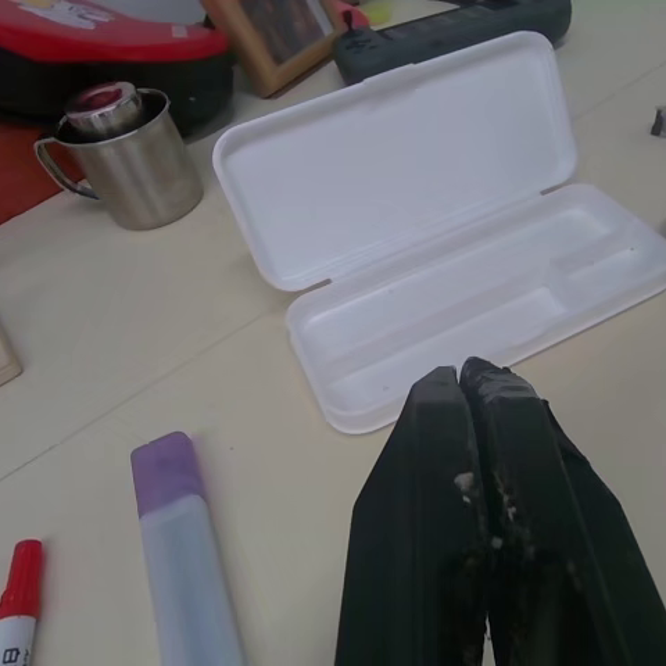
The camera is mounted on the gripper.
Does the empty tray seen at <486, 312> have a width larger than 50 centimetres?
no
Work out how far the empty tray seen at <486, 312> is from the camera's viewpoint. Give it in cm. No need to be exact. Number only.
30
